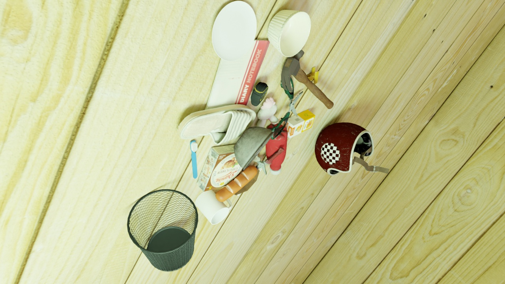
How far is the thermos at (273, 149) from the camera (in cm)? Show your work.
Edges: (275, 124), (272, 173)
Physical span across the line of sight: about 17.1 cm
Span in pixels = sqrt((275 - 272)^2 + (173 - 124)^2) = 49 px
Focal length: about 360 px
Distance = focal length * physical span / span in pixels = 360 * 17.1 / 49 = 125.6 cm
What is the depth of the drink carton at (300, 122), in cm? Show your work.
Edges: (286, 130), (314, 115)
Physical span across the line of sight: about 11.4 cm
Span in pixels = sqrt((314 - 286)^2 + (130 - 115)^2) = 32 px
Distance = focal length * physical span / span in pixels = 360 * 11.4 / 32 = 128.2 cm
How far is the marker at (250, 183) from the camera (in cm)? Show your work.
Edges: (259, 170), (237, 194)
Physical span across the line of sight: about 12.0 cm
Span in pixels = sqrt((259 - 237)^2 + (194 - 170)^2) = 33 px
Distance = focal length * physical span / span in pixels = 360 * 12.0 / 33 = 130.9 cm
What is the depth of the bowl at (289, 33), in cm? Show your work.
Edges: (289, 10), (289, 57)
Physical span across the line of sight: about 11.9 cm
Span in pixels = 57 - 10 = 47 px
Distance = focal length * physical span / span in pixels = 360 * 11.9 / 47 = 91.1 cm
